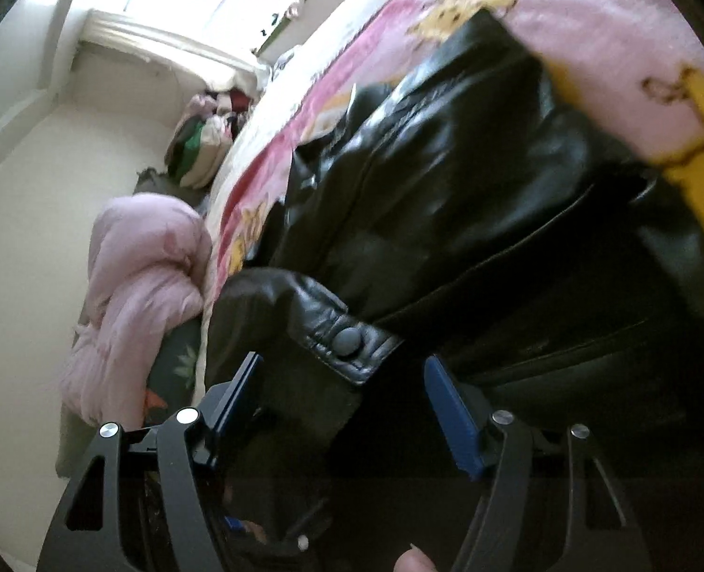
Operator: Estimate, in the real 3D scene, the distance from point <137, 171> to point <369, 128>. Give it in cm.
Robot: 262.5cm
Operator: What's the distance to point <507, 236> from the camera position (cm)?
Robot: 12.1cm
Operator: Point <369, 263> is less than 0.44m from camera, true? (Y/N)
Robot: Y
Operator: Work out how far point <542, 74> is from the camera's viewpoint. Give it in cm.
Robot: 10.8cm
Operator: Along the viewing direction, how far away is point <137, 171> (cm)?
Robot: 184.6cm
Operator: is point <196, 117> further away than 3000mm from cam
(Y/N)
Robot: N
